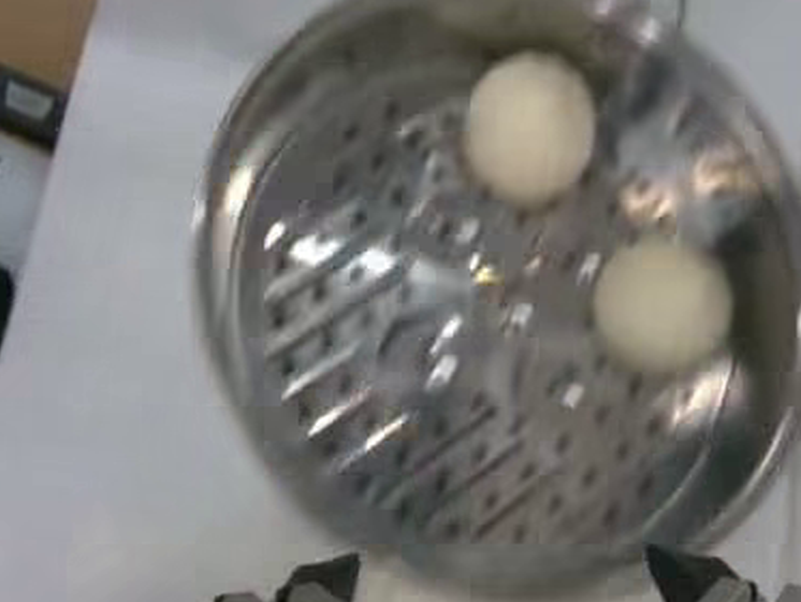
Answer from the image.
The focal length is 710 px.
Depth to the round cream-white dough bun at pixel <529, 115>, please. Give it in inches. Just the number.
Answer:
14.2
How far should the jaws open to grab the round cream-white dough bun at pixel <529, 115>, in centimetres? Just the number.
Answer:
6.9
